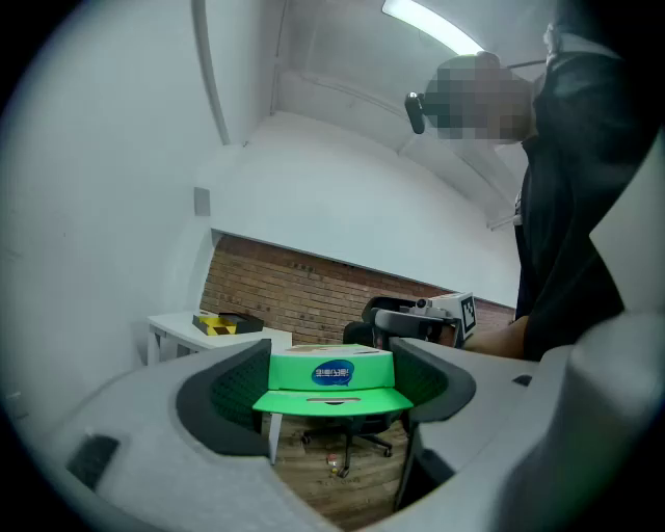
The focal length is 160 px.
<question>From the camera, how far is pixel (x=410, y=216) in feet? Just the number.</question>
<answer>5</answer>
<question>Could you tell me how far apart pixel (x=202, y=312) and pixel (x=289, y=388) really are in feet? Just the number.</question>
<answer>5</answer>
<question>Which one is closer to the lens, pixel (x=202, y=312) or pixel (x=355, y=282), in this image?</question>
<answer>pixel (x=202, y=312)</answer>
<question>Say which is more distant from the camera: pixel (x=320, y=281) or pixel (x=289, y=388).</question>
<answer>pixel (x=320, y=281)</answer>
